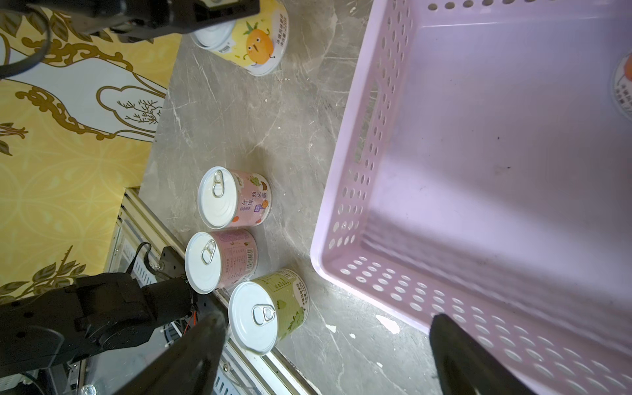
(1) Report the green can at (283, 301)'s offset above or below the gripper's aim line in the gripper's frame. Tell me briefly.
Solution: Move the gripper 117 mm down.
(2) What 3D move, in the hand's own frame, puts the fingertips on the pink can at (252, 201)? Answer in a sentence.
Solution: The gripper should go 91 mm left, 45 mm down and 193 mm forward.
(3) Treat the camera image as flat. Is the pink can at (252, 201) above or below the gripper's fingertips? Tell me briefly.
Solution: In the camera image, the pink can at (252, 201) is above the gripper's fingertips.
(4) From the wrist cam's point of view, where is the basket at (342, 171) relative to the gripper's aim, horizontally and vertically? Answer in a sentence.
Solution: The lateral and vertical move bringing the gripper in line with the basket at (342, 171) is 16 mm right and 24 mm up.
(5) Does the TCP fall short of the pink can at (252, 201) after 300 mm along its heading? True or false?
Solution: false
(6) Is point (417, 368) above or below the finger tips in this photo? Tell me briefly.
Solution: In the photo, point (417, 368) is below the finger tips.
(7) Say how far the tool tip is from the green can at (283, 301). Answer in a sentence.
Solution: The green can at (283, 301) lies roughly 166 mm from the fingertips.
